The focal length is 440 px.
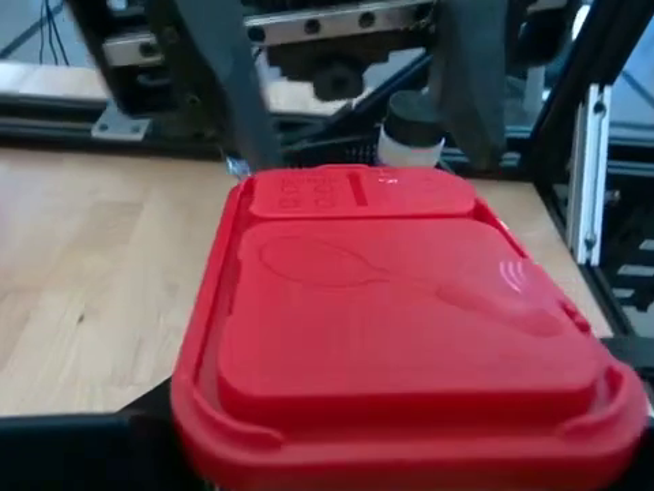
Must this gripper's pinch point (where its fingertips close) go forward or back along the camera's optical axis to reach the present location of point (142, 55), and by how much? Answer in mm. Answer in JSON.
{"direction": "forward", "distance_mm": 47}

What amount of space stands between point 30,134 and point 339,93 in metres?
0.38

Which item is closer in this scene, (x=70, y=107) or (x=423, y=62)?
(x=423, y=62)

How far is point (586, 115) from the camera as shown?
392mm

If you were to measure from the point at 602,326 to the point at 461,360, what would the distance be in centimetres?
34.9

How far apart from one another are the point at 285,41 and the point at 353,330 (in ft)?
0.46

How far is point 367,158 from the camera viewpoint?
412 millimetres

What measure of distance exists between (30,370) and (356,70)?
262 millimetres

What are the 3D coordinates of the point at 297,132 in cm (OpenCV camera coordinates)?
(-2.8, -10.7, 42.2)

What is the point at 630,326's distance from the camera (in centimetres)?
33.6

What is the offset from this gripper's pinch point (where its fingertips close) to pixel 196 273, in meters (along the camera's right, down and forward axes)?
(-0.105, 0.001, 0.224)

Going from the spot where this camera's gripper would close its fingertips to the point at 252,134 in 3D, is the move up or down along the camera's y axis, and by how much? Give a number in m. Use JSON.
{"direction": "up", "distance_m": 0.049}

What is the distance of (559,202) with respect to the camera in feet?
1.43

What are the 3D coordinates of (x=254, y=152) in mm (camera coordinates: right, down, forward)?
(-19, -24, 112)

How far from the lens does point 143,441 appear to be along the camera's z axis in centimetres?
3.8

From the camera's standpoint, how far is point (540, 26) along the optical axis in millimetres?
177

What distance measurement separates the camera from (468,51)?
0.12 metres

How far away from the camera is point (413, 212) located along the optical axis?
0.07m

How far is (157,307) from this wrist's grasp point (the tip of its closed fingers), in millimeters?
236

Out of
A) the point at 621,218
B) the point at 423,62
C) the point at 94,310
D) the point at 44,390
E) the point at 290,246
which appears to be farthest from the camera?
the point at 621,218

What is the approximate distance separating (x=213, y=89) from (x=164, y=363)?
0.21m

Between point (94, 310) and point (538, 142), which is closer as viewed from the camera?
point (94, 310)

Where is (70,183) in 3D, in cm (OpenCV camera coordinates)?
(-23.5, -5.7, 39.2)

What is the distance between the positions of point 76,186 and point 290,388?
418 mm

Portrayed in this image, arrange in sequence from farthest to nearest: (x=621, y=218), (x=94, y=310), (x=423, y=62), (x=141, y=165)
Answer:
1. (x=621, y=218)
2. (x=141, y=165)
3. (x=423, y=62)
4. (x=94, y=310)

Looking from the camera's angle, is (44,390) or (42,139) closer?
(44,390)

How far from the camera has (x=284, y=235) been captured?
67 mm
